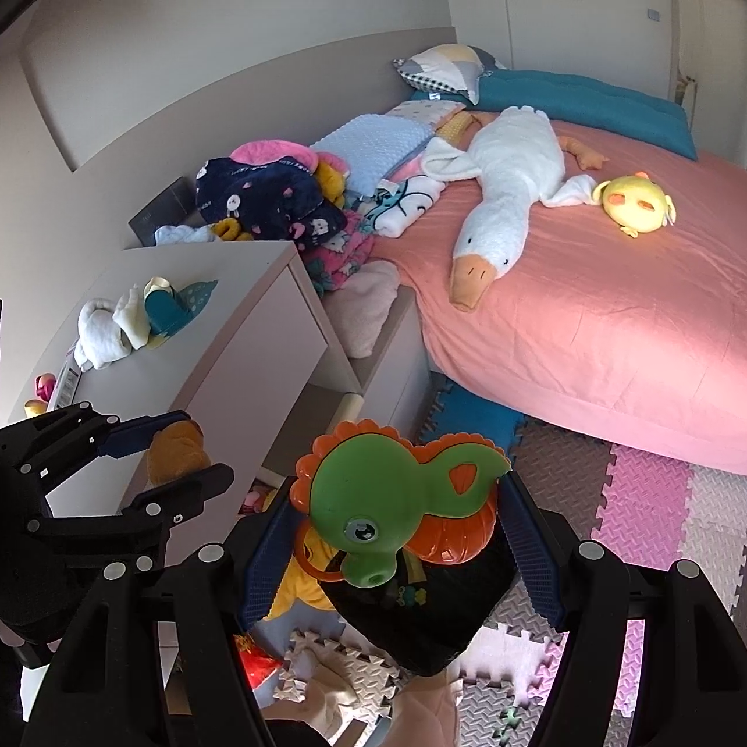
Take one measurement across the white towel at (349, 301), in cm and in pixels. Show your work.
True span ≈ 12.6 cm
Endpoints: (329, 292), (386, 317)
Apparent span = √((386 - 329)² + (317 - 292)²) = 62 px
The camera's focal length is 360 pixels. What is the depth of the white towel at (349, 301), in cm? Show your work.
Depth = focal length · true span / apparent span = 360 · 12.6 / 62 = 73.2 cm
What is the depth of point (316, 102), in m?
0.857
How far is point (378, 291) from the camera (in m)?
0.691
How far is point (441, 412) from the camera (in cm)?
106.4
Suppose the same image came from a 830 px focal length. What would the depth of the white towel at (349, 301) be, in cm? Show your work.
Depth = focal length · true span / apparent span = 830 · 12.6 / 62 = 168.7 cm
